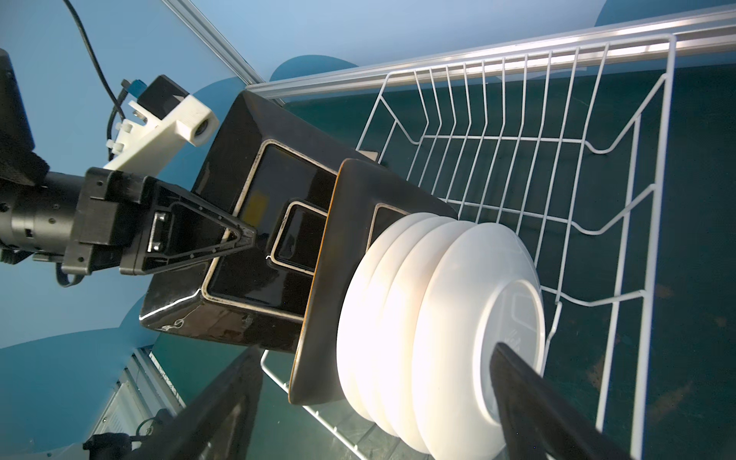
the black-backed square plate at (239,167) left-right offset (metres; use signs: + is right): -0.119
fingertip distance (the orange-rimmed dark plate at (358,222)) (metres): 0.139
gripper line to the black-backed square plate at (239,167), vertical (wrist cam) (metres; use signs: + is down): -0.020
